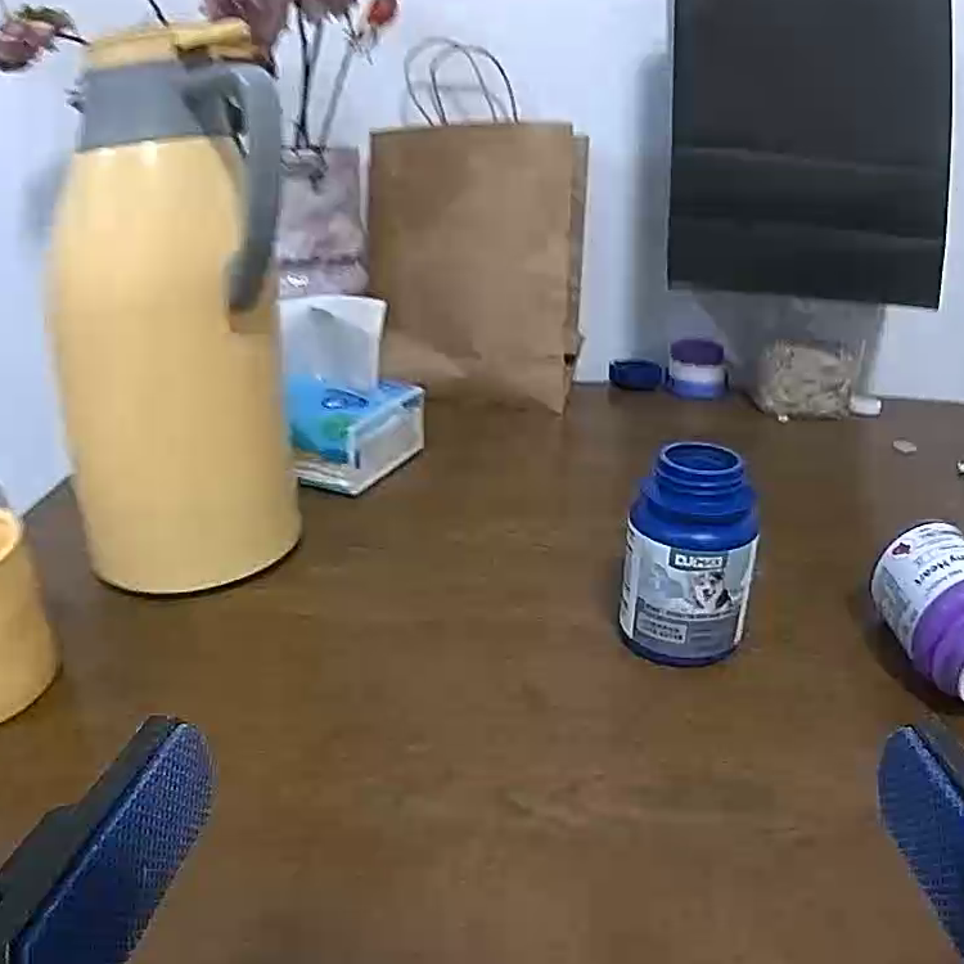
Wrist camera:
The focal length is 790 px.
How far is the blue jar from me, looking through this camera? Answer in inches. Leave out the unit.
13.9

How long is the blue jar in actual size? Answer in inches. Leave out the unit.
4.3

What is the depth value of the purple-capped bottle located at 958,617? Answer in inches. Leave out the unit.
13.0

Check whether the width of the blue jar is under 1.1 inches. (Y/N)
N

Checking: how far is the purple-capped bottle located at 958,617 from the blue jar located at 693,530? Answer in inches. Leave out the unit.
5.3

